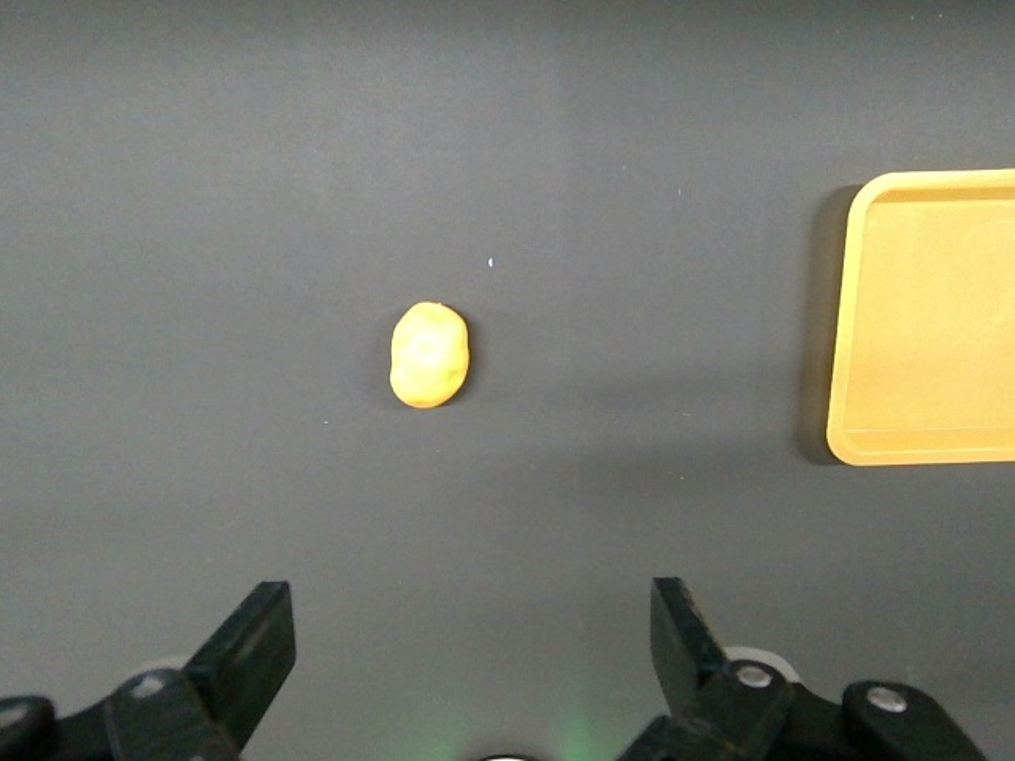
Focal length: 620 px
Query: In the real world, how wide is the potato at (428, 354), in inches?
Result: about 2.7 in
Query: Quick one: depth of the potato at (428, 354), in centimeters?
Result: about 52.5 cm
